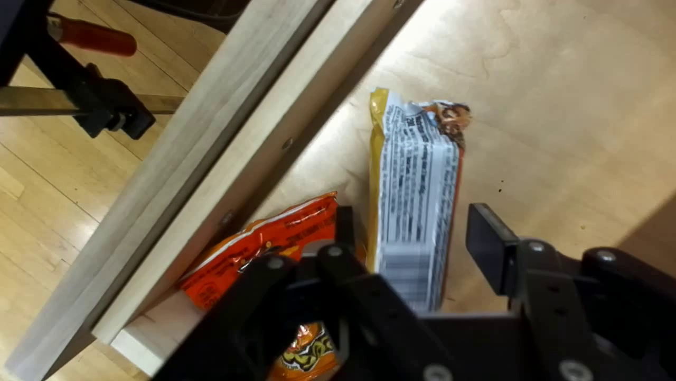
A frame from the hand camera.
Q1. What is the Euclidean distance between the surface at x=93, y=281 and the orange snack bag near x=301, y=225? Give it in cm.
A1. approximately 11.2 centimeters

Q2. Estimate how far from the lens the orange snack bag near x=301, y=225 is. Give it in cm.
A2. approximately 24.4 centimeters

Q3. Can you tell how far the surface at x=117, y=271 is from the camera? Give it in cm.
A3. approximately 17.7 centimeters

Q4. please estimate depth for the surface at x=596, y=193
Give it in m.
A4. approximately 0.244 meters

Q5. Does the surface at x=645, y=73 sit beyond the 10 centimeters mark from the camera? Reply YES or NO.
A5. YES

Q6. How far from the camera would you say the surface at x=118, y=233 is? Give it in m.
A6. approximately 0.171 meters

